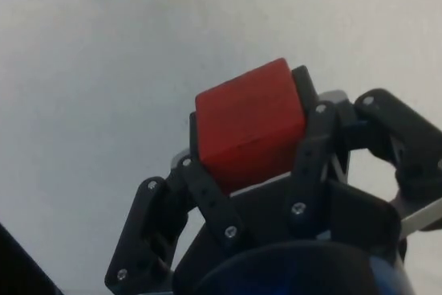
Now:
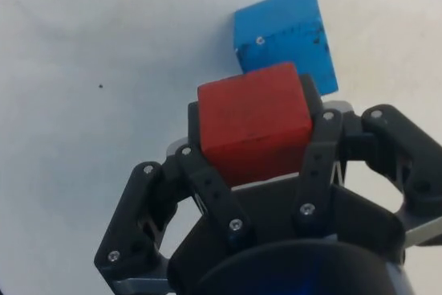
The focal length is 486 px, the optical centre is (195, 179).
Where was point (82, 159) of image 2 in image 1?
[6, 75]
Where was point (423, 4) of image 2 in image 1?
out of view
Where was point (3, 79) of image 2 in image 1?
out of view
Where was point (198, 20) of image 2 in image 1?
out of view
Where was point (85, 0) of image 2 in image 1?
out of view
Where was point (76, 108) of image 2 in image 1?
out of view
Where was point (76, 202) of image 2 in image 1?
[17, 117]
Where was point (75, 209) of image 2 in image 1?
[18, 124]
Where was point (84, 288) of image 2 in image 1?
[54, 200]
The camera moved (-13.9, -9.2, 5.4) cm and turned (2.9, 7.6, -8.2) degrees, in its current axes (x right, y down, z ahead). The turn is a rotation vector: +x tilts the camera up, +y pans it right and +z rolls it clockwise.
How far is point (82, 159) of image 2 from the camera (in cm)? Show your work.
Match in image 1: (6, 75)
Lens distortion: small
Corrected for the turn = (6, 75) rotated by (-2.9, -7.6, 8.2) degrees = (-53, 63)
Shift in x = -53 - 82 = -135 px
Pixels from centre = -53 - 195 = -248 px
Depth = (focal length · move right - pixels from centre · move ahead) / shift = (486 · (-13.9) - (-248) · 5.4) / (-135) = (-6755.4 - (-1339.2)) / (-135) = -5416.2 / (-135) = 40.1 cm
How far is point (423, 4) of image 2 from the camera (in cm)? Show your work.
Match in image 1: out of view, so can't triangulate
Estimated depth ≈ 30.3 cm
